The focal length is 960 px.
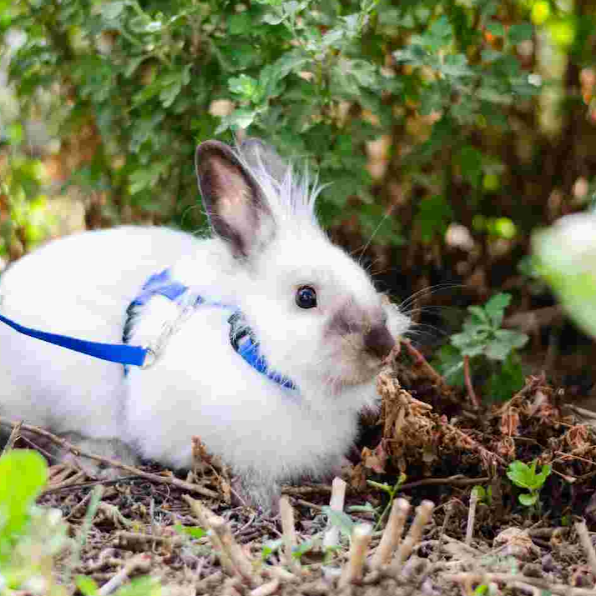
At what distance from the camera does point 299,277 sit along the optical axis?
113 inches

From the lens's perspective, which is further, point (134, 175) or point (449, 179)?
point (449, 179)

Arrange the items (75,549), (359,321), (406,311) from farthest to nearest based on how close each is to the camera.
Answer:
(406,311) → (359,321) → (75,549)

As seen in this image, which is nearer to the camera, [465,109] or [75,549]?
[75,549]

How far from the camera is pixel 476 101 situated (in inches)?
147

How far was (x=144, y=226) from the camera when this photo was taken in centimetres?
393

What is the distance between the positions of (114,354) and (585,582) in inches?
62.5

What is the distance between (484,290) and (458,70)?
4.50 feet

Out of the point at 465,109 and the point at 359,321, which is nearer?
the point at 359,321

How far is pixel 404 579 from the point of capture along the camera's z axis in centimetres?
219

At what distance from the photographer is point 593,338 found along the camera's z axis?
4.30 metres

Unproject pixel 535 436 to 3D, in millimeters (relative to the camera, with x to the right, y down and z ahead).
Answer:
(776, 453, 3150)

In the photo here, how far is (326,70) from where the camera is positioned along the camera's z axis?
3.33 meters

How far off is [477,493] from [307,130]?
4.94 ft

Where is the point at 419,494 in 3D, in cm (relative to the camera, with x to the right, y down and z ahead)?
(39, 63, 305)

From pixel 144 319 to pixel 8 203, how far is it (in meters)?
1.52

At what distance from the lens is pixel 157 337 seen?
3070 mm

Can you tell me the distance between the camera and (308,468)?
3010 millimetres

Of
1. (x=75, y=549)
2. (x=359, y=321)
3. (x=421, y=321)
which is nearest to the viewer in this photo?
(x=75, y=549)

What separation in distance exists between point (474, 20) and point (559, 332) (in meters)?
1.45

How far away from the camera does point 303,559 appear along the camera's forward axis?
7.98ft

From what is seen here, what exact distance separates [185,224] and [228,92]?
658 millimetres

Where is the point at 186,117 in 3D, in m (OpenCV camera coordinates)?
(-0.43, -0.70, 3.71)
